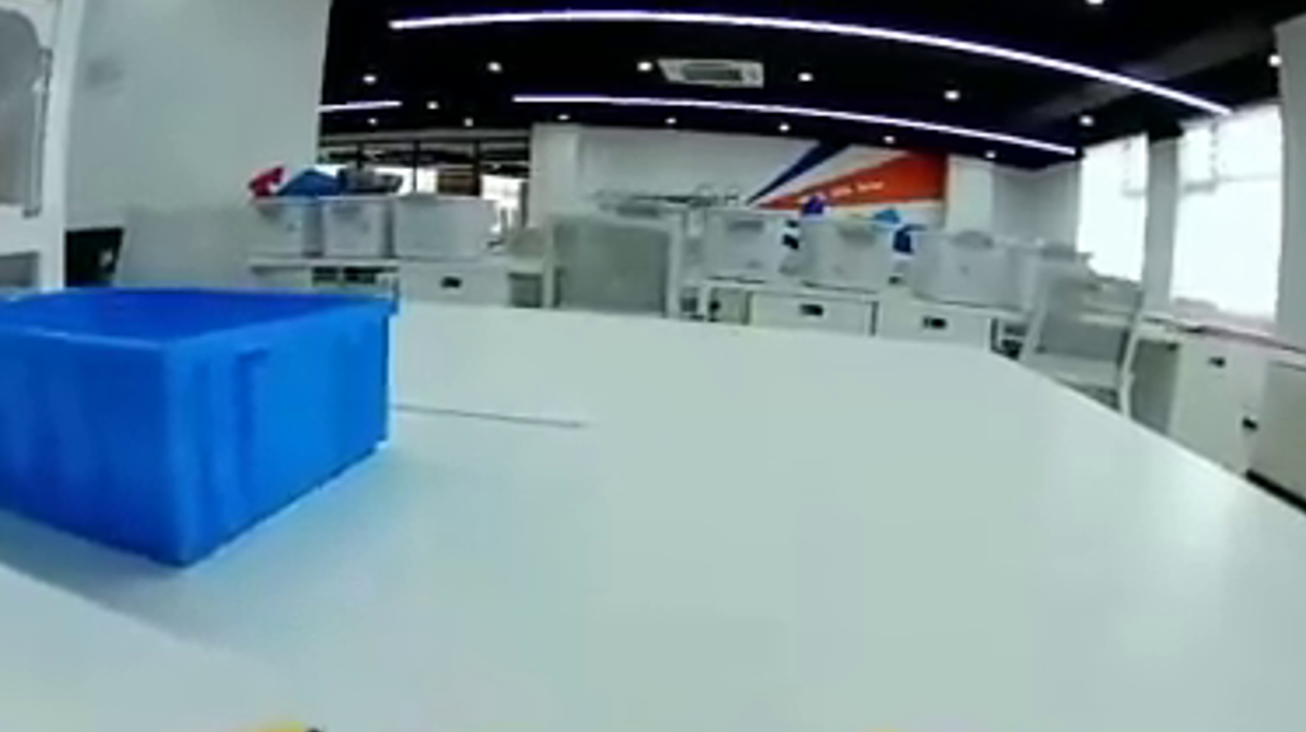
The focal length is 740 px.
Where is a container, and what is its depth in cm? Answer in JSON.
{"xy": [439, 225], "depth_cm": 260.3}
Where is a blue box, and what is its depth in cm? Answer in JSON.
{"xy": [148, 422], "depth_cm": 20.0}
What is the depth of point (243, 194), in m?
2.968
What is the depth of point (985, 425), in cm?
48.5
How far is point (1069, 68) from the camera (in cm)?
411.2
